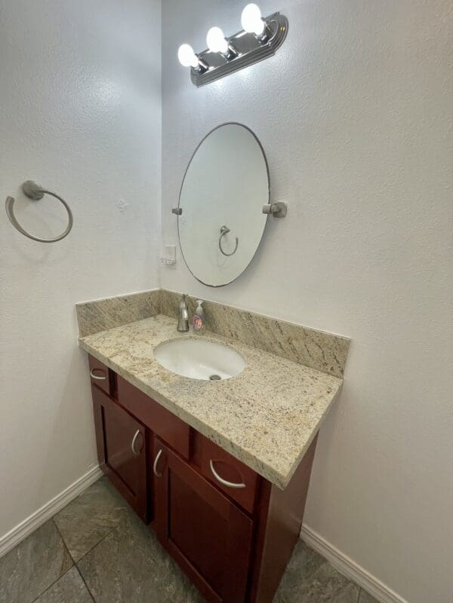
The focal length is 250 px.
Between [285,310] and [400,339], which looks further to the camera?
[285,310]

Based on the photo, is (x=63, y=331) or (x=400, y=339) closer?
(x=400, y=339)

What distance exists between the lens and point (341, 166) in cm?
77

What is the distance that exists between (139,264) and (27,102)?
68 cm

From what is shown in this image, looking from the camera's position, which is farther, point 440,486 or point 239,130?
point 239,130

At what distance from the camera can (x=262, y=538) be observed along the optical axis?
2.09 ft

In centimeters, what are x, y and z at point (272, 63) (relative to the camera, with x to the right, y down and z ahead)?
(16, -82, 86)

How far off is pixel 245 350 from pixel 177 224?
2.30 ft

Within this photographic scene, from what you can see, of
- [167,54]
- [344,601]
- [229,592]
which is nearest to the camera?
[229,592]

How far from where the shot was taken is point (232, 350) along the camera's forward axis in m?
1.07

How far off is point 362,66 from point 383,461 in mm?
1229

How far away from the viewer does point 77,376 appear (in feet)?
3.69

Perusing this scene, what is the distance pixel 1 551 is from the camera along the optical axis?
1.01m

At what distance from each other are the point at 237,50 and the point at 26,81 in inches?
28.2

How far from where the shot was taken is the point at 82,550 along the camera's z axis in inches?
40.7

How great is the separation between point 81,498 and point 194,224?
1.46 m

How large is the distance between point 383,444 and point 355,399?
16 cm

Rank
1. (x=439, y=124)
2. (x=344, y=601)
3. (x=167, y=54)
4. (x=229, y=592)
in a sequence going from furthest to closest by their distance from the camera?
(x=167, y=54) > (x=344, y=601) > (x=229, y=592) > (x=439, y=124)

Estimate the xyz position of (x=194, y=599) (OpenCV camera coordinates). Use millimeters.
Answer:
(-118, 1102, 915)

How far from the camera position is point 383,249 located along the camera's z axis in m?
0.74

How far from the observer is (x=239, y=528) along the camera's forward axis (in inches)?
25.9

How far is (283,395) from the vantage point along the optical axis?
0.77m

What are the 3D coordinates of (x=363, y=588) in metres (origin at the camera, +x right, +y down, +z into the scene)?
(0.53, 1.12, 0.96)
